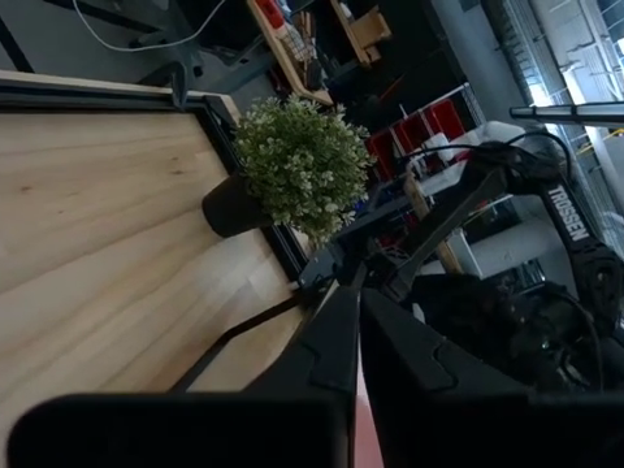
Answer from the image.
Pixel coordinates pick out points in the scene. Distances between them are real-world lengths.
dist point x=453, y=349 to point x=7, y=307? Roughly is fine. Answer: Straight line: 31 centimeters.
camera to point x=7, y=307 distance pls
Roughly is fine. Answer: Point x=7, y=307 sits about 28 centimeters away.
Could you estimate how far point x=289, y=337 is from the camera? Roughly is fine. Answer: Looks like 60 centimeters.
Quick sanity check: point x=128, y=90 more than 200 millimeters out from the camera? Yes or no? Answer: Yes.
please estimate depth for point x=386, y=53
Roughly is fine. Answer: Somewhere near 414 centimeters.
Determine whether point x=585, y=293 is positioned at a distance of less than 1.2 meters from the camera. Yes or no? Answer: Yes.
